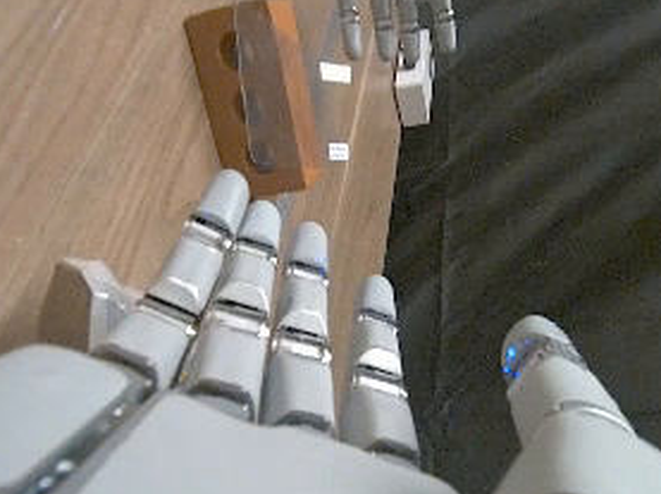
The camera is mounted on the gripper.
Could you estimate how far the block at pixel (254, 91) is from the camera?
Roughly 30.9 cm from the viewpoint.
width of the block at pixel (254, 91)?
It's about 6.3 cm across.
